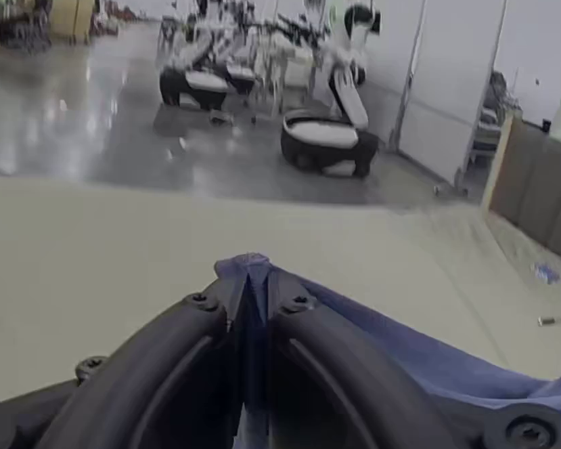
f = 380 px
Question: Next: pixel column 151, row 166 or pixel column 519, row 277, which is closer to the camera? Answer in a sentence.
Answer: Pixel column 519, row 277 is closer.

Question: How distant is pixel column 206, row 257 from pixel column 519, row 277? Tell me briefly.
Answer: Best guess: 0.86 meters.

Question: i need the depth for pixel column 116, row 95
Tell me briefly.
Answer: About 3.78 meters from the camera.

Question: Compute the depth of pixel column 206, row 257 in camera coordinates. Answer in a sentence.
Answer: The camera is 0.84 meters from pixel column 206, row 257.

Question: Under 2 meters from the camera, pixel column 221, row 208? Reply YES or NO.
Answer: YES

